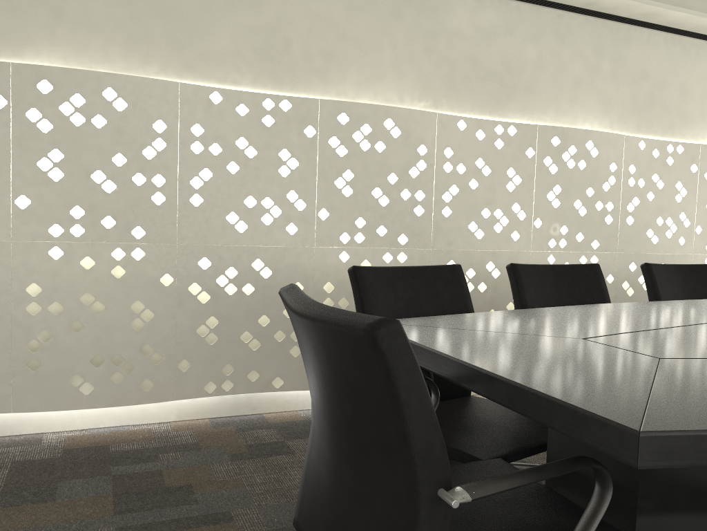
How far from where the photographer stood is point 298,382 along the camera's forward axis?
2.76 m

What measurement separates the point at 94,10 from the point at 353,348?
2.19 m

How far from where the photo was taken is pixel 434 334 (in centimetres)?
119

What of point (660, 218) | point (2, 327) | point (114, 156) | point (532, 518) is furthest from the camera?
point (660, 218)

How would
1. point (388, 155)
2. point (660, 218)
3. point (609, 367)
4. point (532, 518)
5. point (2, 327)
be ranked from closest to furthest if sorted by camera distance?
point (609, 367)
point (532, 518)
point (2, 327)
point (388, 155)
point (660, 218)

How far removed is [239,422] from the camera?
2.62m

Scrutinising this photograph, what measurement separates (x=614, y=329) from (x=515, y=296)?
2.15ft

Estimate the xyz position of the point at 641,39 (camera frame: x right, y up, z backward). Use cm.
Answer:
(163, 127, -345)

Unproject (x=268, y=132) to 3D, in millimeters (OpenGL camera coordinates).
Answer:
(-366, 570, -2627)

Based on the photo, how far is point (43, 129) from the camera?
234 cm

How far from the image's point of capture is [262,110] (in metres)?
2.62

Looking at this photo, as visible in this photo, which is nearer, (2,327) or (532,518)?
(532,518)

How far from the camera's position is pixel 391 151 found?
2837 mm

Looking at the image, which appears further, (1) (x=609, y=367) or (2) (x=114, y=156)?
(2) (x=114, y=156)

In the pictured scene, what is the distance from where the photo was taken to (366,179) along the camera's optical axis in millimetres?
2808

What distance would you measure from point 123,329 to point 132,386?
23cm

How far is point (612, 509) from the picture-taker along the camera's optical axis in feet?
3.47

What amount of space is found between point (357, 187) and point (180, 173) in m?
0.79

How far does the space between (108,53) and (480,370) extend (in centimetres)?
213

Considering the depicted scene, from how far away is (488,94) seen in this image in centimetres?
309

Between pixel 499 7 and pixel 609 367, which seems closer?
pixel 609 367

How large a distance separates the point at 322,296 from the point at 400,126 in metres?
0.86

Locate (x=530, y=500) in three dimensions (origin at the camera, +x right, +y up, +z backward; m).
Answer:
(0.31, -0.41, -1.07)
